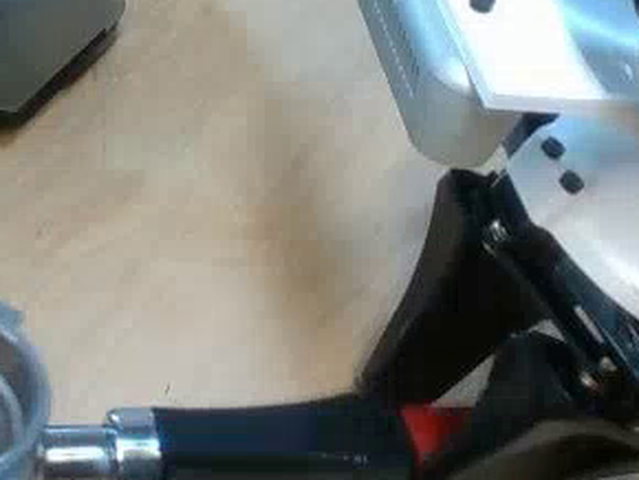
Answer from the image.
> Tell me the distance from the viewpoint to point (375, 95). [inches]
19.7 inches.
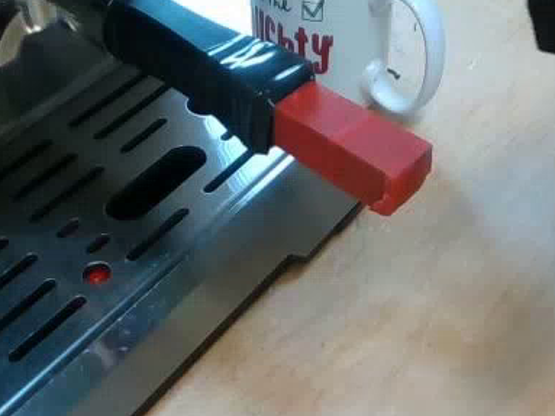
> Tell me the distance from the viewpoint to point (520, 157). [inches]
19.5 inches.
